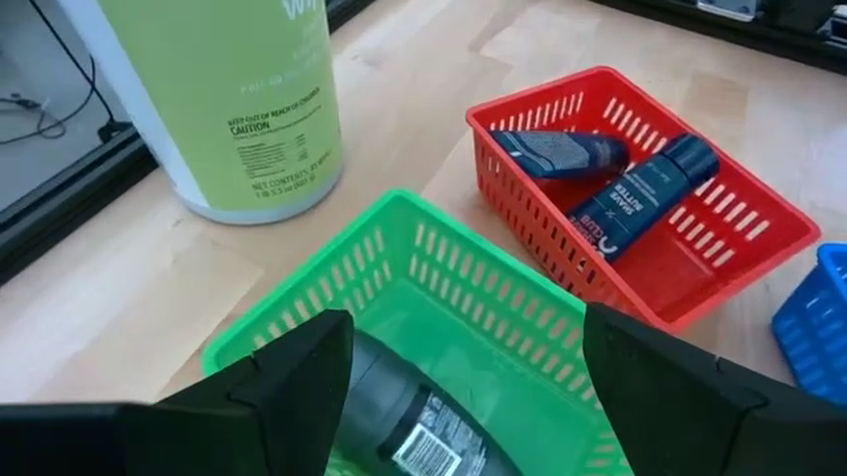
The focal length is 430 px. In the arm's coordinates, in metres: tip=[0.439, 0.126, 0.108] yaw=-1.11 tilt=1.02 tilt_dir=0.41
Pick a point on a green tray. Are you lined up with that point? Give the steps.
Green tray: pixel (454, 303)
Spot straight below the gripper: (438, 411)
Gap right in the image ≈ 0.012 m
Gap up in the image ≈ 0.064 m
Image right, in the arm's axes = (cos(yaw), sin(yaw)) = (cos(-1.11), sin(-1.11)) = (0.445, -0.896)
Image up, in the arm's axes = (-sin(yaw), cos(yaw)) = (0.896, 0.445)
Move = gap right × image right + gap up × image up = 0.012 × (0.445, -0.896) + 0.064 × (0.896, 0.445) = (0.063, 0.018) m
New position = tip + move = (0.439, 0.126) + (0.063, 0.018) = (0.502, 0.144) m
Distance to move = √(0.063² + 0.018²) = 0.066 m
Lined up (within 0.02 m)? 0.066 ≥ 0.02, so no
